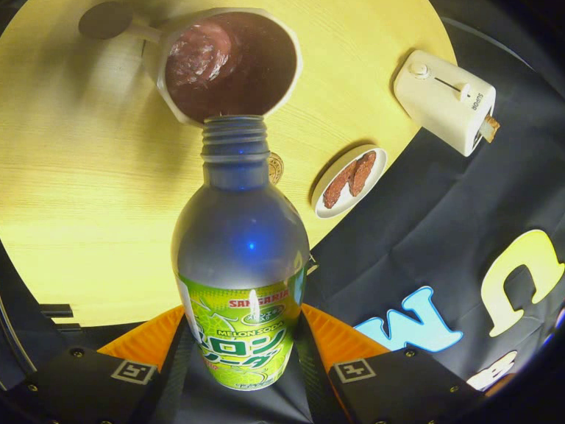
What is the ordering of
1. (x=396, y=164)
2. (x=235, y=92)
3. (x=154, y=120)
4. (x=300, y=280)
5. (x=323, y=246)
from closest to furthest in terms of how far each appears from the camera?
(x=300, y=280) < (x=235, y=92) < (x=154, y=120) < (x=396, y=164) < (x=323, y=246)

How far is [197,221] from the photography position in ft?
0.281

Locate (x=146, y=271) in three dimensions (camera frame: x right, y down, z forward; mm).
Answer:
(-227, 119, 349)

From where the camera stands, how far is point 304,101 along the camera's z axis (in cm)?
28.2

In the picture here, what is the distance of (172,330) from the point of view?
99 millimetres

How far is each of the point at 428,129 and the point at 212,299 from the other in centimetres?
53.0

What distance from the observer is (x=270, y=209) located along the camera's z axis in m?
0.091

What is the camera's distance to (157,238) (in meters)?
0.307

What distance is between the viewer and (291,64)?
0.112 meters

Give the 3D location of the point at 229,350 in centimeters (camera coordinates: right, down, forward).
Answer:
(-2.4, 8.1, 10.1)

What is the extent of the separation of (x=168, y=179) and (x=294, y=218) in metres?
0.209

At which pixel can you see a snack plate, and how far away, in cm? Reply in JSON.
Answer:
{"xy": [349, 180], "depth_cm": 50.1}

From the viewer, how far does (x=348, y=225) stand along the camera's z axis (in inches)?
29.97

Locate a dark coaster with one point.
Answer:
(105, 19)

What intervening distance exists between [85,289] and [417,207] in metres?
0.829

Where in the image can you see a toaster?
[444,101]

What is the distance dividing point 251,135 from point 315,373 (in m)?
0.112

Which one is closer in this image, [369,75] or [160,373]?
[160,373]

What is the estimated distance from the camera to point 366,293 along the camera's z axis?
0.703 metres

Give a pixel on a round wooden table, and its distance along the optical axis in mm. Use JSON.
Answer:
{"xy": [62, 180], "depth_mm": 170}

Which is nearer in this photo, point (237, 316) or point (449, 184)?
point (237, 316)

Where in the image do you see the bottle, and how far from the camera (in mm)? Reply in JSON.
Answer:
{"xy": [240, 261], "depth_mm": 82}
